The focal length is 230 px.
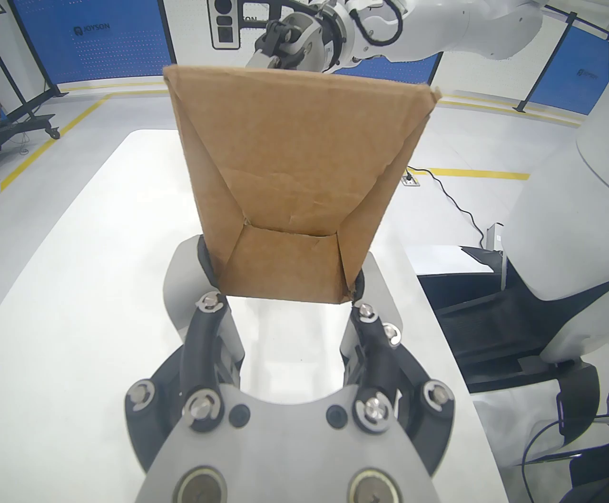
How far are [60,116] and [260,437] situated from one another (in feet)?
11.03

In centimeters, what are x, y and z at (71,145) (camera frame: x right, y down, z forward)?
(-178.5, -90.0, 171.3)

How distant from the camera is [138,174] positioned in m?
0.47

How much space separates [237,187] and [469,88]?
4047mm

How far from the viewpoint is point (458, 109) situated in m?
2.56

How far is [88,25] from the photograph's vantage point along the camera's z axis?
196.9 centimetres

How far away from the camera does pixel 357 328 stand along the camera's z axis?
8.6 cm

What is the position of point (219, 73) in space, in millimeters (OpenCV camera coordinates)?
(-20, -51, 61)

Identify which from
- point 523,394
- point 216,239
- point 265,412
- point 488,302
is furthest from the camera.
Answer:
point 488,302

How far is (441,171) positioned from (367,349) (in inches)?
83.07

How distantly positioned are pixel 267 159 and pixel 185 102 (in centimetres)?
2.9

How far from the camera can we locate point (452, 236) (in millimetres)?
1301

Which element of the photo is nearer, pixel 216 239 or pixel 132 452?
pixel 216 239

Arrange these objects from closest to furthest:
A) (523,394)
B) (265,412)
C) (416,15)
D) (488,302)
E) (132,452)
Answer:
(265,412)
(132,452)
(416,15)
(523,394)
(488,302)

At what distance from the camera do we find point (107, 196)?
41.8 cm

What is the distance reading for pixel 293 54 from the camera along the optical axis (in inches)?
8.14

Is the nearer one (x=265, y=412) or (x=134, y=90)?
(x=265, y=412)

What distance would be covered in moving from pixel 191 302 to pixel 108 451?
22.7 centimetres

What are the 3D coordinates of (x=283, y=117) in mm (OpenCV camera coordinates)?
(-2, -42, 68)

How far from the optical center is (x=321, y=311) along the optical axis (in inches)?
12.03

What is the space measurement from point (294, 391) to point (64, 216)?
0.47 metres

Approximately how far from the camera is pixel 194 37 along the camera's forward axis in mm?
2199
